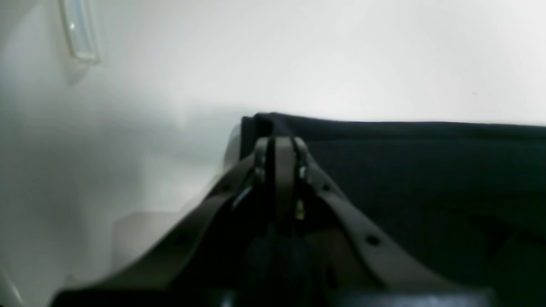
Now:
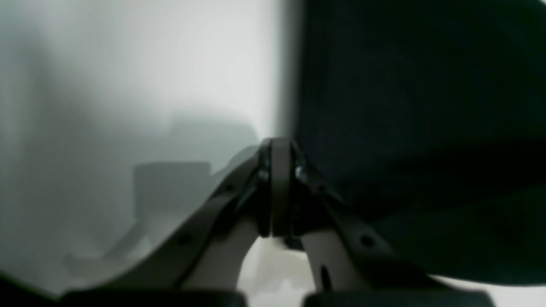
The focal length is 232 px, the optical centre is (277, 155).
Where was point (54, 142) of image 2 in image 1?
[92, 195]
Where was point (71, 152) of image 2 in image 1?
[105, 202]
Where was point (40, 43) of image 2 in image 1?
[88, 125]
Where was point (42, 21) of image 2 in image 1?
[91, 110]
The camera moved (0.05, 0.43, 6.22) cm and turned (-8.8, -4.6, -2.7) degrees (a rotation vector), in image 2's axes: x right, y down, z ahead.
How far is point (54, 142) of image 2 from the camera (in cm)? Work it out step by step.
Match in image 1: (92, 195)
Lens distortion: small
With the camera's turn undone = (92, 195) rotated by (8.8, 4.6, 2.7) degrees = (122, 150)
Parallax in x = 122 − 54 = 68 px
Pixels from centre = 122 − 277 = -155 px
Depth = (focal length × move right − pixels from centre × move ahead) ÷ parallax = (232 × 0.05 − (-155) × 6.22) ÷ 68 = (11.6 − (-964.1)) ÷ 68 = 975.7 ÷ 68 = 14.3 cm
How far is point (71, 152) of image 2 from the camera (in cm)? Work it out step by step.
Match in image 1: (105, 202)
Lens distortion: small
With the camera's turn undone = (105, 202) rotated by (8.8, 4.6, 2.7) degrees = (134, 157)
Parallax in x = 134 − 71 = 63 px
Pixels from centre = 134 − 277 = -143 px
Depth = (focal length × move right − pixels from centre × move ahead) ÷ parallax = (232 × 0.05 − (-143) × 6.22) ÷ 63 = (11.6 − (-889.46)) ÷ 63 = 901.06 ÷ 63 = 14.3 cm
